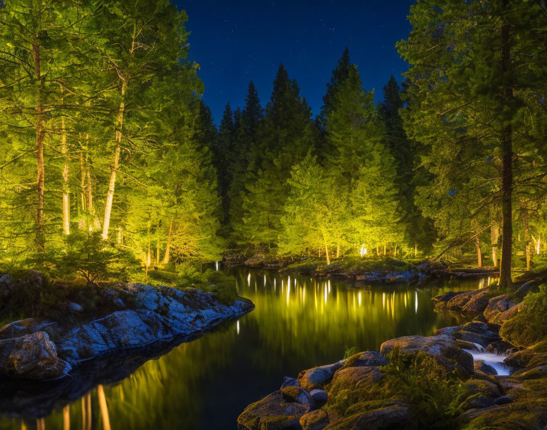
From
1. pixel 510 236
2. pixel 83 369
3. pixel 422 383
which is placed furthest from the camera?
pixel 510 236

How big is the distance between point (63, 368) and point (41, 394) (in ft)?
3.90

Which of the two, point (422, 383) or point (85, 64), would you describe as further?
point (85, 64)

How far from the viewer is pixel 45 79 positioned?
482 inches

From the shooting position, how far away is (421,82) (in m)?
16.1

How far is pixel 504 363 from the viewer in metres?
9.12

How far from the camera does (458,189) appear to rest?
16.3 m

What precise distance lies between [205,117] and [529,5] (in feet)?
159

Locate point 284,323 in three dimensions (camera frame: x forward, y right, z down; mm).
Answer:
(16391, 488, 4945)

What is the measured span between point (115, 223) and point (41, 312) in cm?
1336

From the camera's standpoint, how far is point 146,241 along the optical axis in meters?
18.3

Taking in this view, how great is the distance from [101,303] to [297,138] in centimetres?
3314

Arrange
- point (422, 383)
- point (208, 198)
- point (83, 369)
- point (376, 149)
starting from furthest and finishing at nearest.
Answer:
point (376, 149), point (208, 198), point (83, 369), point (422, 383)

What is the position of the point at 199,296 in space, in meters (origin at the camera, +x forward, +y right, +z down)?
(17.08, -3.53, 3.88)

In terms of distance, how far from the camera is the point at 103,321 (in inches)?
487

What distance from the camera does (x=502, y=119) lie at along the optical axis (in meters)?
12.8

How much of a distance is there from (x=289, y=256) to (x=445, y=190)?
24016mm

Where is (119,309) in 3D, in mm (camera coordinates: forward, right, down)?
(13141, -5617, 3451)

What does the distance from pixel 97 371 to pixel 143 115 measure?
420 inches

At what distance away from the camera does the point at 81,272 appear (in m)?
13.4

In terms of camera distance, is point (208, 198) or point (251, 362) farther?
point (208, 198)

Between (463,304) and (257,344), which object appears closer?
(257,344)

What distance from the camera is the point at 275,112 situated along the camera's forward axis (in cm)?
4788
